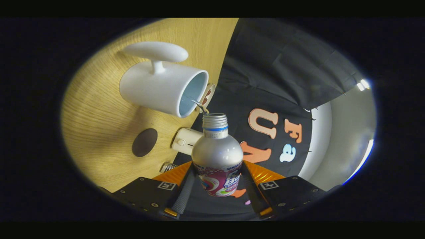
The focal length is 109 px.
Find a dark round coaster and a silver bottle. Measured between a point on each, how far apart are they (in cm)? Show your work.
Dark round coaster: at (145, 142), depth ≈ 24.2 cm
Silver bottle: at (217, 155), depth ≈ 10.7 cm
Offset across the image ≈ 19.2 cm
Depth offset = 24.2 - 10.7 = 13.5 cm
Total distance = √(offset across the image² + depth offset²) = √(19.2² + 13.5²) = 23.5 cm
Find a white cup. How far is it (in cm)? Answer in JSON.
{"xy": [163, 86], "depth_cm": 9.0}
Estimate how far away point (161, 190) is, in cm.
6.3
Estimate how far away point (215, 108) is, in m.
0.848
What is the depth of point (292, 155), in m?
0.788
